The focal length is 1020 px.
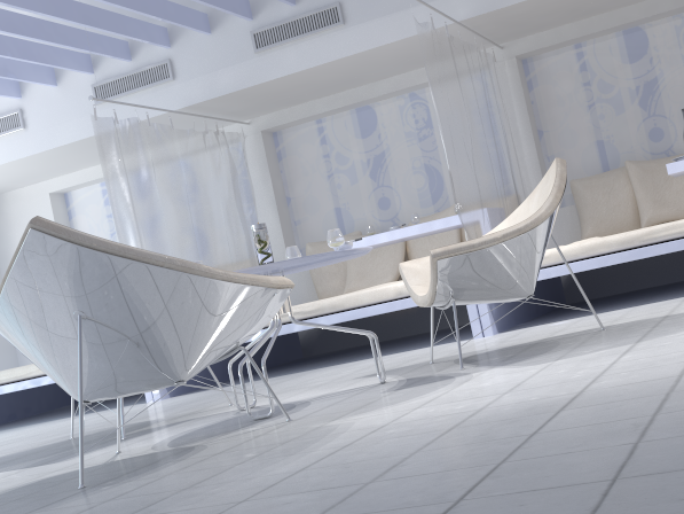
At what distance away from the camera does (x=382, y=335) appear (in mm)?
8025

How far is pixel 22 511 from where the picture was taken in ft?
8.60

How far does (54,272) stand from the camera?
2923 millimetres

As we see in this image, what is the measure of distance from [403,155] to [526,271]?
4.25m

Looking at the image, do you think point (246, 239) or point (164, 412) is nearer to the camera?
point (164, 412)

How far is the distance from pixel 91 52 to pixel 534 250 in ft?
14.5

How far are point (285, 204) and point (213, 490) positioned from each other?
635 cm

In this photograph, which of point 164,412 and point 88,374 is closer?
point 88,374

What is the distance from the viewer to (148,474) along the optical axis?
110 inches

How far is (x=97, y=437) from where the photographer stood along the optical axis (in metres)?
4.53

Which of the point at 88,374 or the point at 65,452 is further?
the point at 65,452

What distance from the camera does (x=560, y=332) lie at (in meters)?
4.69

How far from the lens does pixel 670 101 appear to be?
7236 mm

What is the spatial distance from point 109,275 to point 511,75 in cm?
518

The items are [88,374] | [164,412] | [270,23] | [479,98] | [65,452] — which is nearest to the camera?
[88,374]

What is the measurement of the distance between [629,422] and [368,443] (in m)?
0.73

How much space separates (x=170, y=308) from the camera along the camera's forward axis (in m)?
2.98

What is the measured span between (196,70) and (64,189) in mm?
2443

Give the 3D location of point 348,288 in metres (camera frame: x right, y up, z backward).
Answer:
(0.06, -0.24, -7.82)

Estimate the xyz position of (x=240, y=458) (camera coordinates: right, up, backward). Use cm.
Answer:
(-27, -53, -269)

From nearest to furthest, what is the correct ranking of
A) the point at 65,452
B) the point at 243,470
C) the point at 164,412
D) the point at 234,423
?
the point at 243,470, the point at 234,423, the point at 65,452, the point at 164,412

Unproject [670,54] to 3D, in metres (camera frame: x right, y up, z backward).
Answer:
(2.39, 1.47, -7.22)

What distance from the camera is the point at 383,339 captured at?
8.02m
